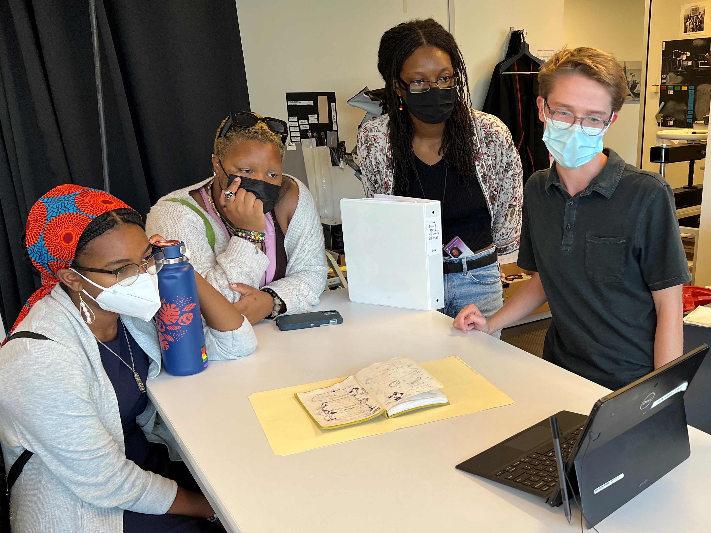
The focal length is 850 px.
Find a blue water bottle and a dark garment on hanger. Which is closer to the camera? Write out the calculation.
Blue water bottle: pixel (180, 312), depth ~ 170.6 cm
Dark garment on hanger: pixel (520, 109), depth ~ 403.2 cm
Depths: 170.6 < 403.2
Closer: blue water bottle
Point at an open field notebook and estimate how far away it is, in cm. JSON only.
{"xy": [374, 394], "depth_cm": 158.2}
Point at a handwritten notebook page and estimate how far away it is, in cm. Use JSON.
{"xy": [340, 404], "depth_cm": 156.0}
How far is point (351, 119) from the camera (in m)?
3.757
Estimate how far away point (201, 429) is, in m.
1.529
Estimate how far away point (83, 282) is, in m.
1.597
